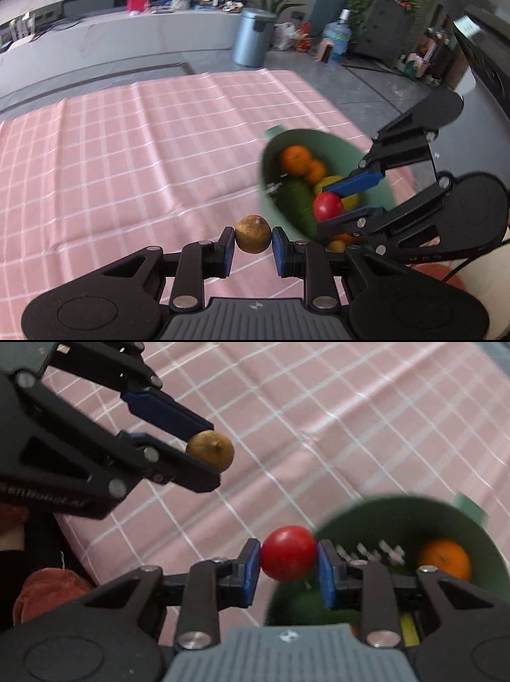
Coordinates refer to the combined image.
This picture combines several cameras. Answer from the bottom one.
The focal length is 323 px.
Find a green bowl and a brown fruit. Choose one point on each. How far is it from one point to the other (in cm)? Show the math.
Green bowl: pixel (493, 552), depth ≈ 21.5 cm
Brown fruit: pixel (211, 449), depth ≈ 16.5 cm
Offset across the image ≈ 21.8 cm
Depth offset = 21.5 - 16.5 = 5.0 cm
Straight-line distance = √(offset across the image² + depth offset²) = √(21.8² + 5.0²) = 22.4 cm
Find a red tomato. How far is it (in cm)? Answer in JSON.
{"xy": [288, 558], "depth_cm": 13.4}
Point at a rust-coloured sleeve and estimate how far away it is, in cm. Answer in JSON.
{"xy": [46, 589], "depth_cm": 21.8}
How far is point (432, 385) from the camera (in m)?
0.384
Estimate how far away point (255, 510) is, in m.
0.295
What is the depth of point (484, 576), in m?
0.222
